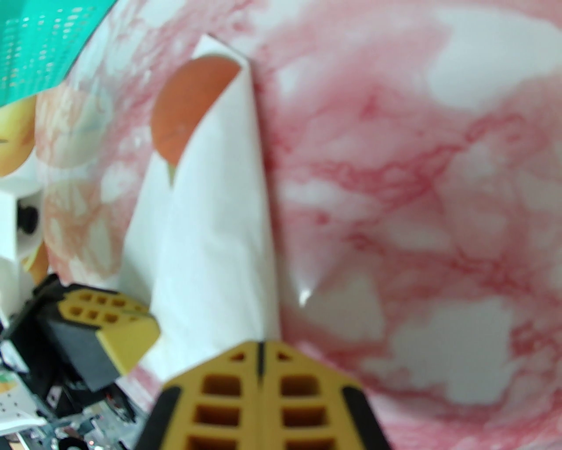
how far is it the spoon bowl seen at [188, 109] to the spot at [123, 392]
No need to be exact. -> about 40 cm
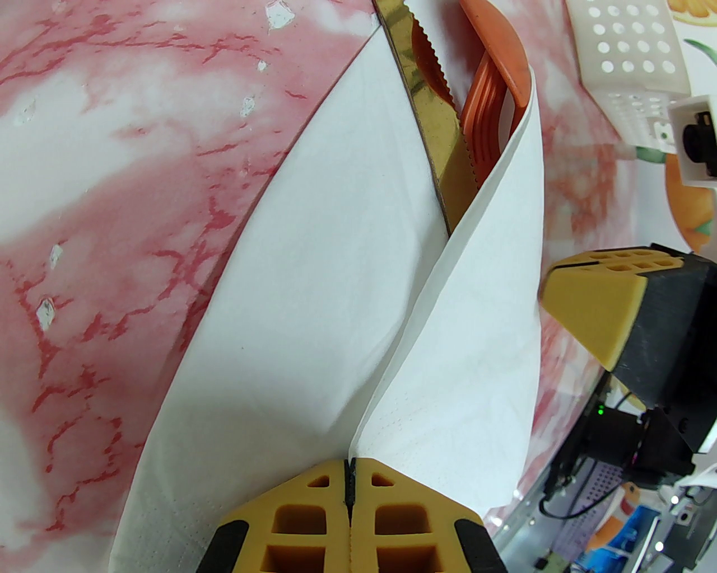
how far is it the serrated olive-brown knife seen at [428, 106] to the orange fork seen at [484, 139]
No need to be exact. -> about 3 cm
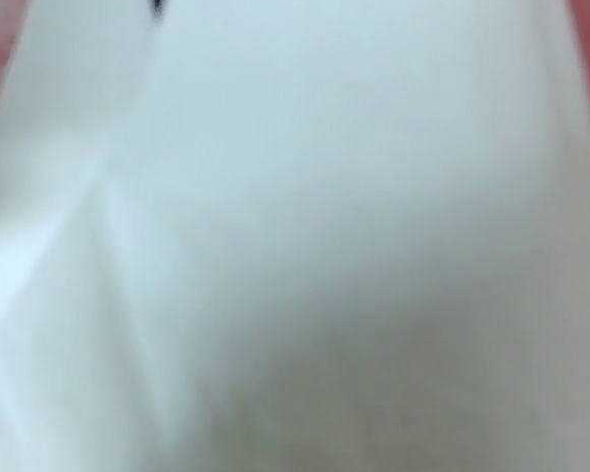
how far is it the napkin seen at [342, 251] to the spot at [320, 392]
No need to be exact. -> about 2 cm
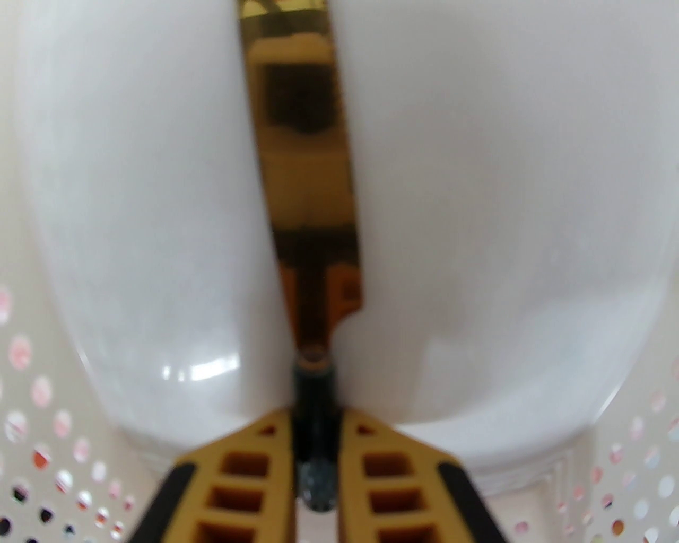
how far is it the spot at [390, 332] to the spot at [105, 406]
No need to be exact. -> about 10 cm
